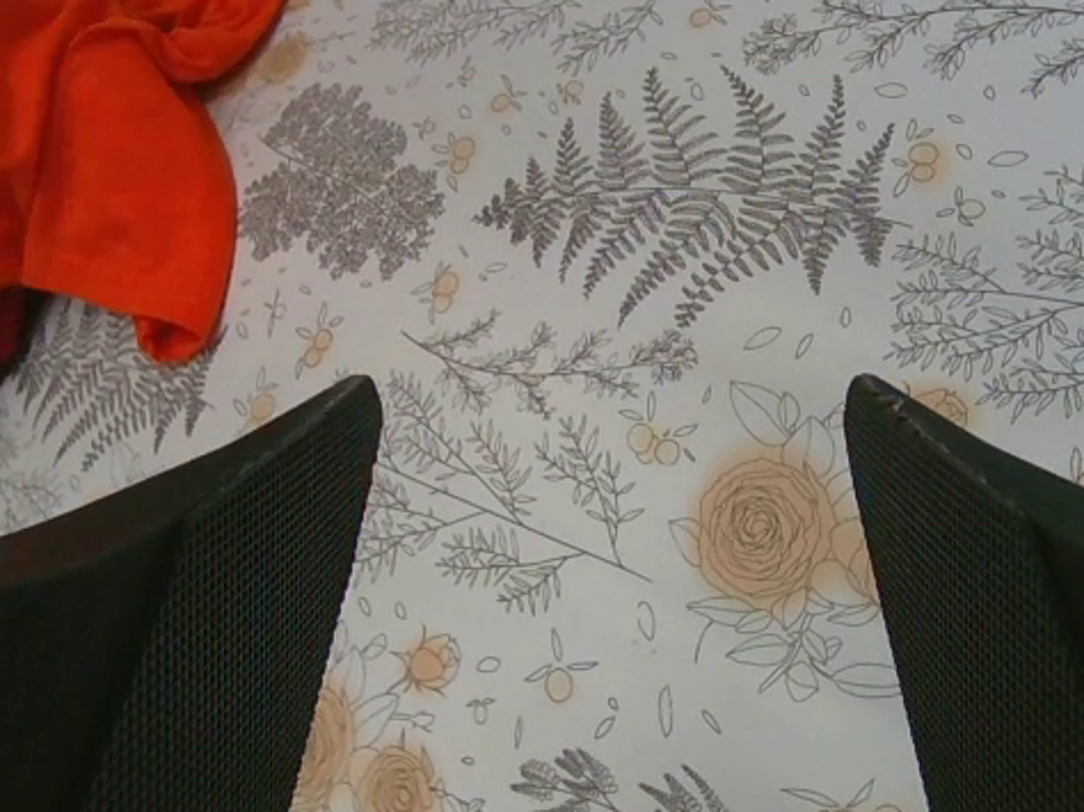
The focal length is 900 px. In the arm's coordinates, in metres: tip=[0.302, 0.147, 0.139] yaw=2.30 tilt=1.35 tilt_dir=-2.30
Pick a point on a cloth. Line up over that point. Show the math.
Cloth: at (56, 156)
Spot straight below the gripper: (808, 526)
Offset right in the image: about -0.320 m
Offset up in the image: about 0.180 m
Image right, in the arm's axes = (cos(yaw), sin(yaw)) = (cos(2.30), sin(2.30)) = (-0.666, 0.746)
Image up, in the arm's axes = (-sin(yaw), cos(yaw)) = (-0.746, -0.666)
Move = offset right * image right + offset up * image up = -0.320 * (-0.666, 0.746) + 0.180 * (-0.746, -0.666) = (0.079, -0.359) m
New position = tip + move = (0.302, 0.147) + (0.079, -0.359) = (0.381, -0.212) m
Distance to move = sqrt(0.079^2 + (-0.359)^2) = 0.368 m
Already lined up (within 0.02 m)? 0.368 >= 0.02, so no
